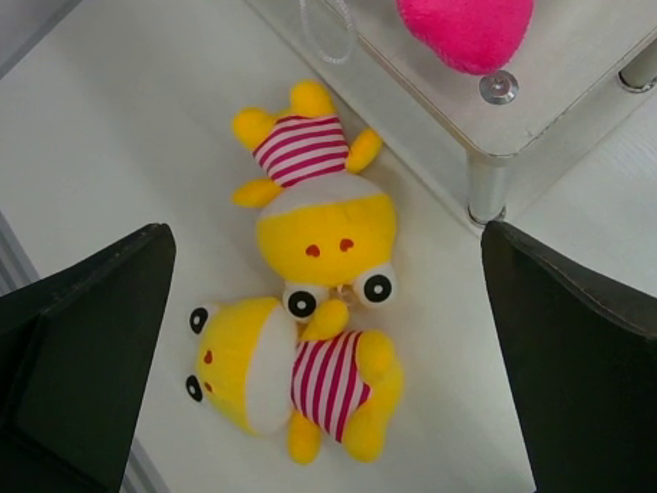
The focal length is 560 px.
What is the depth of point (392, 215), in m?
0.49
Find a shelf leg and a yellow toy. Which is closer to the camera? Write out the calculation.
Shelf leg: at (488, 192), depth ≈ 32.8 cm
Yellow toy: at (329, 222), depth ≈ 45.7 cm
Compare the depths: 32.8 < 45.7
Closer to the camera: shelf leg
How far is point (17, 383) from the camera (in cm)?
7.7
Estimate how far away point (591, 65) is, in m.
0.17
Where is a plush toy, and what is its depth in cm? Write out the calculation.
Position in the image: (332, 380)
Edge pixels: (293, 459), (296, 324)
Apparent size = √((296 − 293)² + (459 − 324)²) = 135 px
True size ≈ 10.6 cm
Depth = focal length × true size ÷ apparent size = 560 × 10.6 ÷ 135 = 44.0 cm
